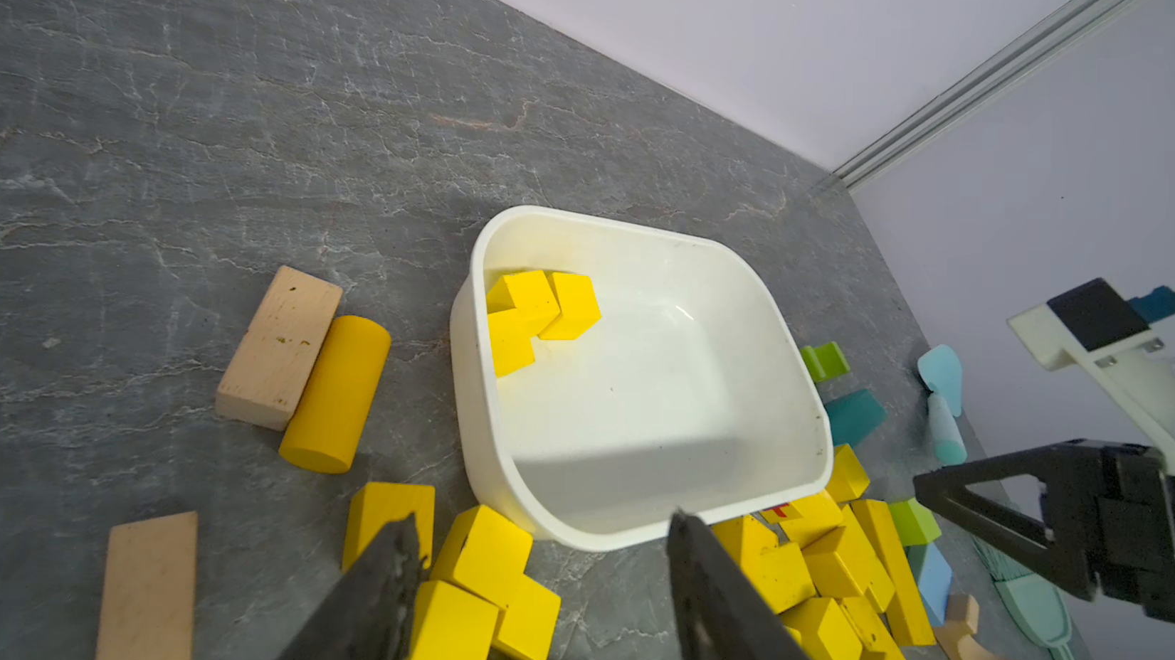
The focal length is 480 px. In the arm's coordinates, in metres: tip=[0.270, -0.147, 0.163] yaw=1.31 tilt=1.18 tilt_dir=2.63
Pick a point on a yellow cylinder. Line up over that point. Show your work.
Yellow cylinder: at (324, 425)
Going straight down, the gripper lands at: (346, 605)
Offset right in the image ≈ -0.029 m
Offset up in the image ≈ 0.057 m
Image right, in the arm's axes = (cos(yaw), sin(yaw)) = (cos(1.31), sin(1.31)) = (0.258, 0.966)
Image up, in the arm's axes = (-sin(yaw), cos(yaw)) = (-0.966, 0.258)
Move = offset right × image right + offset up × image up = -0.029 × (0.258, 0.966) + 0.057 × (-0.966, 0.258) = (-0.063, -0.013) m
New position = tip + move = (0.270, -0.147) + (-0.063, -0.013) = (0.207, -0.160) m
Distance to move = √((-0.063)² + (-0.013)²) = 0.064 m
Lined up before the move (within 0.02 m)? 0.064 ≥ 0.02, so no
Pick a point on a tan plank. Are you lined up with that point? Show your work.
Tan plank: at (258, 392)
Going straight down, the gripper lands at: (346, 605)
Offset right in the image ≈ -0.056 m
Offset up in the image ≈ 0.064 m
Image right, in the arm's axes = (cos(yaw), sin(yaw)) = (cos(1.31), sin(1.31)) = (0.258, 0.966)
Image up, in the arm's axes = (-sin(yaw), cos(yaw)) = (-0.966, 0.258)
Move = offset right × image right + offset up × image up = -0.056 × (0.258, 0.966) + 0.064 × (-0.966, 0.258) = (-0.076, -0.038) m
New position = tip + move = (0.270, -0.147) + (-0.076, -0.038) = (0.194, -0.185) m
Distance to move = √((-0.076)² + (-0.038)²) = 0.085 m
Lined up (within 0.02 m)? 0.085 ≥ 0.02, so no
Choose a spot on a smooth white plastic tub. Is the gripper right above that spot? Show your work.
Smooth white plastic tub: at (666, 413)
Going straight down, the gripper lands at: (346, 605)
Offset right in the image ≈ 0.192 m
Offset up in the image ≈ 0.112 m
Image right, in the arm's axes = (cos(yaw), sin(yaw)) = (cos(1.31), sin(1.31)) = (0.258, 0.966)
Image up, in the arm's axes = (-sin(yaw), cos(yaw)) = (-0.966, 0.258)
Move = offset right × image right + offset up × image up = 0.192 × (0.258, 0.966) + 0.112 × (-0.966, 0.258) = (-0.059, 0.214) m
New position = tip + move = (0.270, -0.147) + (-0.059, 0.214) = (0.211, 0.067) m
Distance to move = √((-0.059)² + 0.214²) = 0.222 m
Lined up (within 0.02 m)? 0.222 ≥ 0.02, so no
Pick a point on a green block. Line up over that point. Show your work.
Green block: at (918, 528)
Going straight down, the gripper lands at: (346, 605)
Offset right in the image ≈ 0.425 m
Offset up in the image ≈ 0.061 m
Image right, in the arm's axes = (cos(yaw), sin(yaw)) = (cos(1.31), sin(1.31)) = (0.258, 0.966)
Image up, in the arm's axes = (-sin(yaw), cos(yaw)) = (-0.966, 0.258)
Move = offset right × image right + offset up × image up = 0.425 × (0.258, 0.966) + 0.061 × (-0.966, 0.258) = (0.051, 0.426) m
New position = tip + move = (0.270, -0.147) + (0.051, 0.426) = (0.321, 0.279) m
Distance to move = √(0.051² + 0.426²) = 0.429 m
Lined up before the move (within 0.02 m)? 0.429 ≥ 0.02, so no
